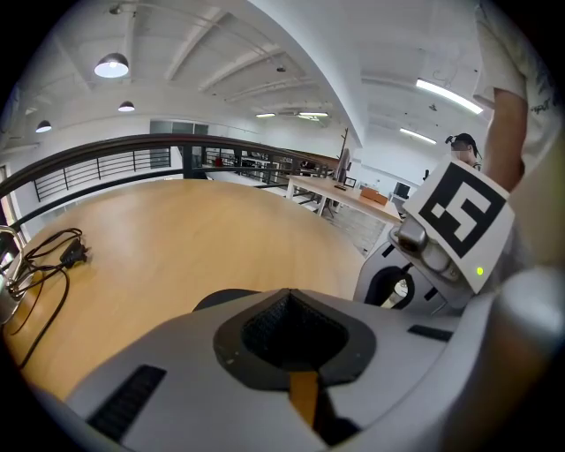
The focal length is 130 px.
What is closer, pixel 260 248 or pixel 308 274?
pixel 308 274

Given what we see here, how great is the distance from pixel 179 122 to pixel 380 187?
8.105 metres

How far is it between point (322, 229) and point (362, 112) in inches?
172.41

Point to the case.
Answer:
(221, 298)

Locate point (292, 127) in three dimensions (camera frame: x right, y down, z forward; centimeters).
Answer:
(36.4, -439.0, 517.9)

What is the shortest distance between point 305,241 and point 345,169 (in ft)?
8.012

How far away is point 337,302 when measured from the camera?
76 millimetres

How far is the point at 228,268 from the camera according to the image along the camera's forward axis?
190 millimetres

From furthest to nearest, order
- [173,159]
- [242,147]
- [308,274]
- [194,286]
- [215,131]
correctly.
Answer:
[215,131] > [173,159] > [242,147] > [308,274] > [194,286]

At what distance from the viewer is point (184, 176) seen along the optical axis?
736mm

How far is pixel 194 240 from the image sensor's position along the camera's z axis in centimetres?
22.3

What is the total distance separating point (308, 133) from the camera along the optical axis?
5.083 metres

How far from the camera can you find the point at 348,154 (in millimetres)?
2090

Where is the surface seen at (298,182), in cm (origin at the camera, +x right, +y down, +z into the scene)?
(13.2, -39.7, 118.9)

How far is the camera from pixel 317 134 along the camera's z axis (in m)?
4.971

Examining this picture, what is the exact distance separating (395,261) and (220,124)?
264.77 inches

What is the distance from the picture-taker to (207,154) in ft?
15.132

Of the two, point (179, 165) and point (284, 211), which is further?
point (179, 165)
